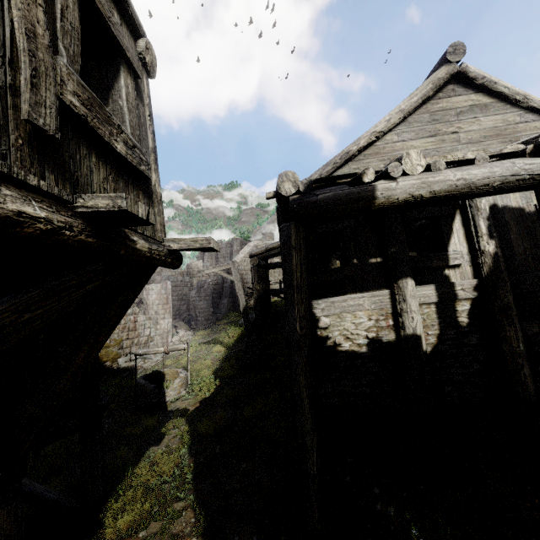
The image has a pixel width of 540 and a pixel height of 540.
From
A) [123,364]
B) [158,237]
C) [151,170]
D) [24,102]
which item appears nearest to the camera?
[24,102]

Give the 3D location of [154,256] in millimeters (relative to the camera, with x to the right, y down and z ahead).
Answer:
(-1285, -155, 3012)

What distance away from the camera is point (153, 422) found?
8953 millimetres

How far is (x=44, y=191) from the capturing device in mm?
1577

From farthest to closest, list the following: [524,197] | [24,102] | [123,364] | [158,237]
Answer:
[123,364] → [524,197] → [158,237] → [24,102]

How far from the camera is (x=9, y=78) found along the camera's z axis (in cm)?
154

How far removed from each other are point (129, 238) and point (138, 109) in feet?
6.06

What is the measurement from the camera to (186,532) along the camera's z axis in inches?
184

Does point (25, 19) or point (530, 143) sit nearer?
point (25, 19)

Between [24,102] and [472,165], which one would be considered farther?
[472,165]

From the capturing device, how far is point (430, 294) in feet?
21.1

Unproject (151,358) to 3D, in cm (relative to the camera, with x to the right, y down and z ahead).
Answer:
(-704, 524, 1603)

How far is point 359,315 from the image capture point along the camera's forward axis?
6.56 metres

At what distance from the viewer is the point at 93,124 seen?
2.16m

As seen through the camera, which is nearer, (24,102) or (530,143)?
(24,102)

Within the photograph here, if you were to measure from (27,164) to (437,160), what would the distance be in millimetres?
5566

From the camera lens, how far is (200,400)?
10016 mm

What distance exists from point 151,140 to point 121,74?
0.74m

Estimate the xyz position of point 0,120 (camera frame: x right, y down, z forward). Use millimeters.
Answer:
(-1446, -803, 1448)

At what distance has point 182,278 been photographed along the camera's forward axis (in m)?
27.9

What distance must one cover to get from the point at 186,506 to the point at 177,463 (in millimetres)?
1444

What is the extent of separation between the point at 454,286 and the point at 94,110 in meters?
7.39

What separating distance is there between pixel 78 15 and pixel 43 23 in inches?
25.4
